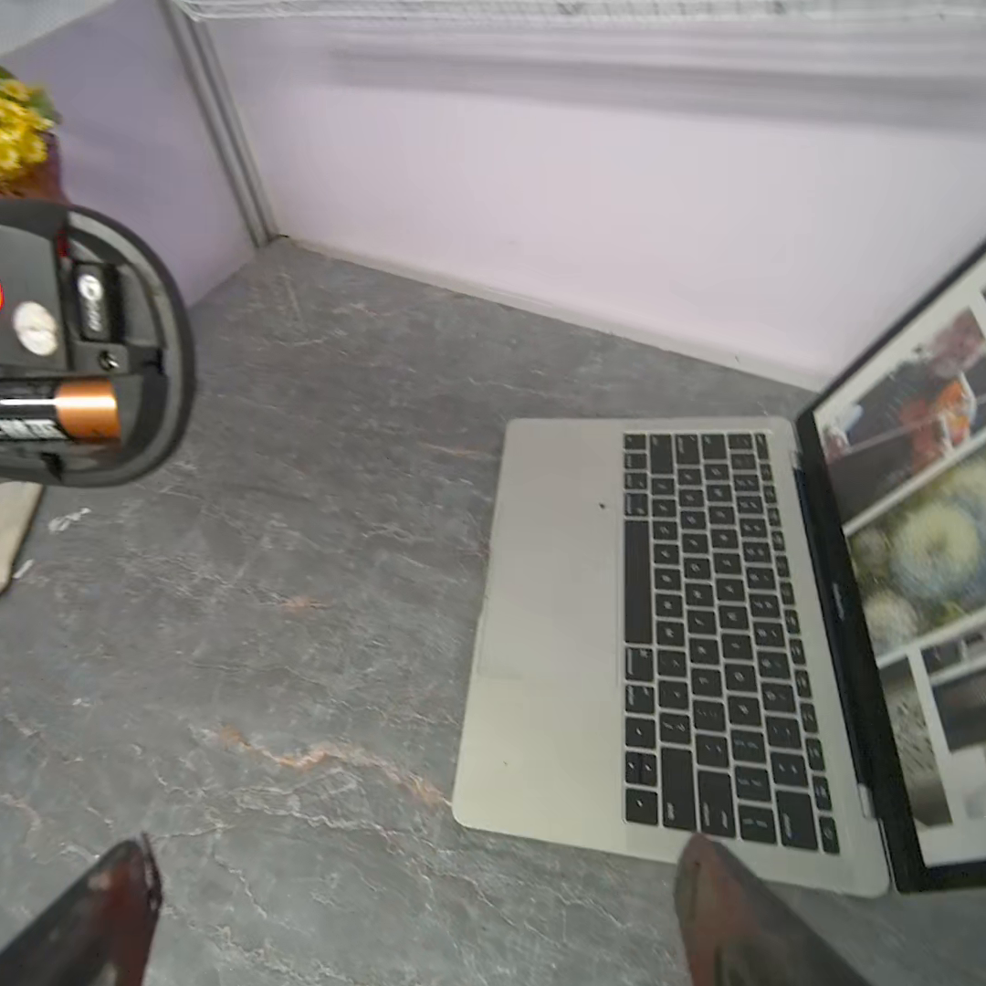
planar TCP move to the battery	left by 82 mm; up by 50 mm
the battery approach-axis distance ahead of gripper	71 mm
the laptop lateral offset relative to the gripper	right by 259 mm
